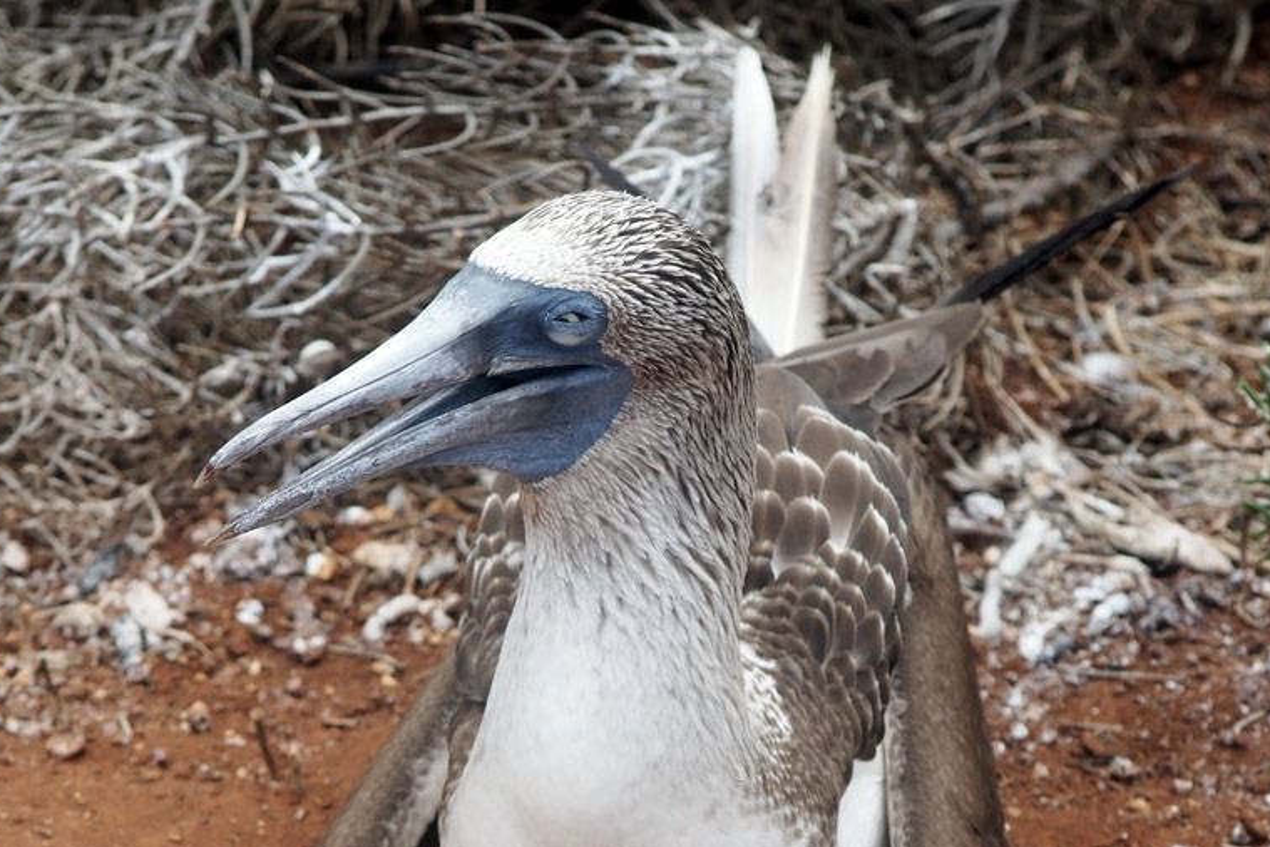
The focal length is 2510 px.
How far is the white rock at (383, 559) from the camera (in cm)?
583.2
